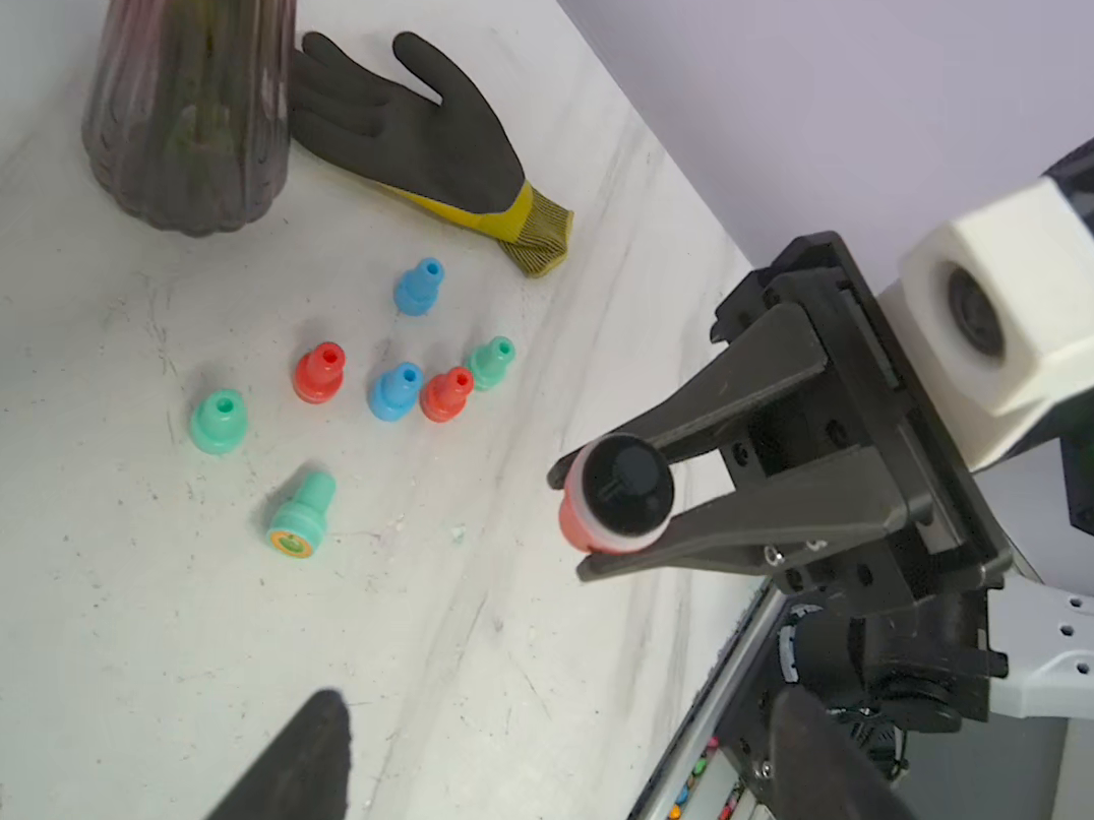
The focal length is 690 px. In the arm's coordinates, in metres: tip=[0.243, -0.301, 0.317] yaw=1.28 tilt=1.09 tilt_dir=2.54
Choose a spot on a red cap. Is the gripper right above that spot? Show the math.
Red cap: at (317, 373)
Going straight down, the gripper lands at: (245, 763)
Offset right in the image ≈ -0.006 m, ignoring height (the point only appears right of the landing spot because of the viewpoint)
Offset up in the image ≈ 0.175 m
Image right, in the arm's axes = (cos(yaw), sin(yaw)) = (cos(1.28), sin(1.28)) = (0.287, 0.958)
Image up, in the arm's axes = (-sin(yaw), cos(yaw)) = (-0.958, 0.287)
Move = offset right × image right + offset up × image up = -0.006 × (0.287, 0.958) + 0.175 × (-0.958, 0.287) = (-0.169, 0.044) m
Goal = tip + move = (0.243, -0.301) + (-0.169, 0.044) = (0.074, -0.257) m
Distance to move = √((-0.169)² + 0.044²) = 0.175 m
Lined up (within 0.02 m)? 0.175 ≥ 0.02, so no
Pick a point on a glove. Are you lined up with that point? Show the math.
Glove: at (426, 149)
Going straight down, the gripper lands at: (245, 763)
Offset right in the image ≈ 0.037 m
Offset up in the image ≈ 0.358 m
Image right, in the arm's axes = (cos(yaw), sin(yaw)) = (cos(1.28), sin(1.28)) = (0.287, 0.958)
Image up, in the arm's axes = (-sin(yaw), cos(yaw)) = (-0.958, 0.287)
Move = offset right × image right + offset up × image up = 0.037 × (0.287, 0.958) + 0.358 × (-0.958, 0.287) = (-0.332, 0.138) m
Goal = tip + move = (0.243, -0.301) + (-0.332, 0.138) = (-0.089, -0.163) m
Distance to move = √((-0.332)² + 0.138²) = 0.360 m
Lined up (within 0.02 m)? 0.360 ≥ 0.02, so no
